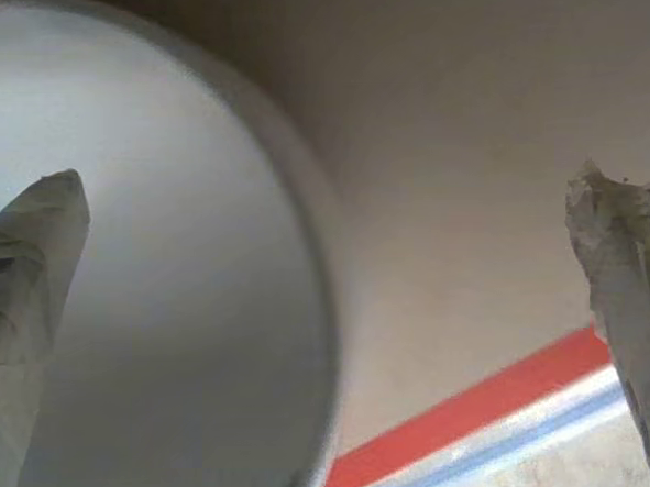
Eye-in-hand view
camera-to-spot at (524, 252) distance = 16.1 cm.
the spot at (164, 307) depth from viewpoint = 16.2 cm.
the spot at (2, 151) camera distance = 15.3 cm.
Euclidean distance the spot at (524, 252) to the spot at (646, 167) = 3.0 cm.
